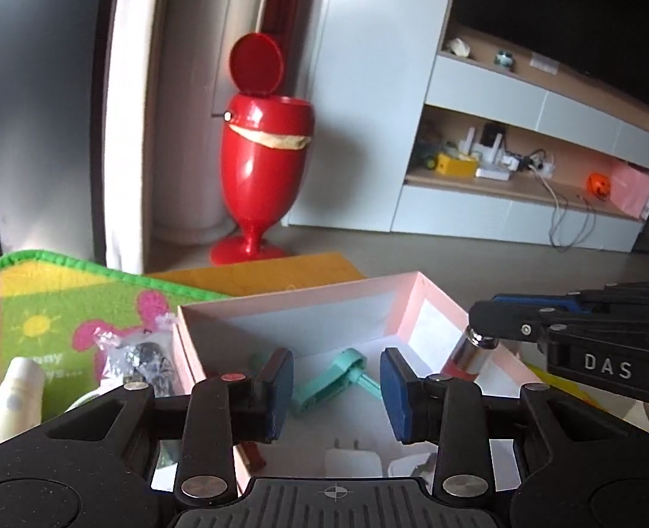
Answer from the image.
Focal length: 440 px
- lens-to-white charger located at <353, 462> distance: 10.1 in
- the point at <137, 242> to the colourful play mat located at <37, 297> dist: 35.1 in
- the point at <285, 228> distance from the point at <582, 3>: 67.5 in
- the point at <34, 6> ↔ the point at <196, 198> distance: 31.4 in
